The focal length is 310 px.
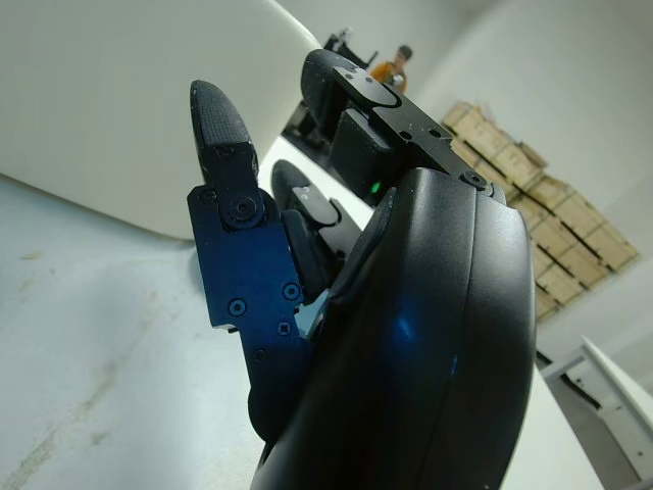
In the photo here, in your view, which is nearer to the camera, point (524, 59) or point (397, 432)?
point (397, 432)

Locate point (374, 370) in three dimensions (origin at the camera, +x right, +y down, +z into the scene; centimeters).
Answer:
(1.0, 2.2, 5.2)

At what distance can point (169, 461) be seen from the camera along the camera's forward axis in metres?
0.131

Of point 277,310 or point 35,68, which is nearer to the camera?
point 277,310

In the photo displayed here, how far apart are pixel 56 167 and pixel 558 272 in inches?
138.04

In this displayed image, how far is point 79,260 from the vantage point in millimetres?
169

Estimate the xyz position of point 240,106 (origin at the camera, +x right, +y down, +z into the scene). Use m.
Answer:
(-0.044, -0.077, 0.177)

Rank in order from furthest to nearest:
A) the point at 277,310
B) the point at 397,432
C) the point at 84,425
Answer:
the point at 84,425
the point at 277,310
the point at 397,432

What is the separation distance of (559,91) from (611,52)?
49.3 centimetres

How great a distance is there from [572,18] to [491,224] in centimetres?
398.1

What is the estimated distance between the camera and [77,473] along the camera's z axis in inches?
4.28

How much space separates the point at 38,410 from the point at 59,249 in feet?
0.285

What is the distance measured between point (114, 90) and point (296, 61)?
0.317 feet

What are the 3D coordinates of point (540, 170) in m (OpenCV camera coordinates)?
(1.912, -0.585, 2.597)

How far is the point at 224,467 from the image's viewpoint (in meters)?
0.145

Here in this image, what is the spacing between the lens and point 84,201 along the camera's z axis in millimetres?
189

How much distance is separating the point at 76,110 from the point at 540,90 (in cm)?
378.6

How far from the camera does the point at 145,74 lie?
156 millimetres

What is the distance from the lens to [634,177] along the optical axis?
8.955ft

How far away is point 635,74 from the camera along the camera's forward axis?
2562 millimetres

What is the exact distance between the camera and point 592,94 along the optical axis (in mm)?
2715

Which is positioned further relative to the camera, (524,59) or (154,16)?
(524,59)

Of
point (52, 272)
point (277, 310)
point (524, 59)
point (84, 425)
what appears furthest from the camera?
point (524, 59)
